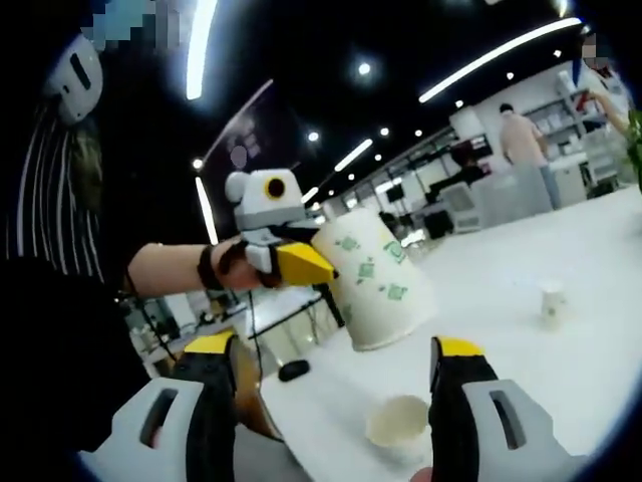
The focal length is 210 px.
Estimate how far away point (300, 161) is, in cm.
58.6
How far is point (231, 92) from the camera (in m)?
1.771
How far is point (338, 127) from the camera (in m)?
3.586
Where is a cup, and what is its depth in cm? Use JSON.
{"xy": [376, 280], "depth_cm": 12.0}
